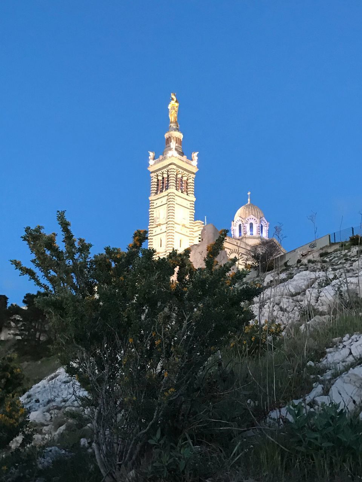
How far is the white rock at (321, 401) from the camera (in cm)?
478.9
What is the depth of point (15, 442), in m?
7.21
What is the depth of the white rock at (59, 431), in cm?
708.2
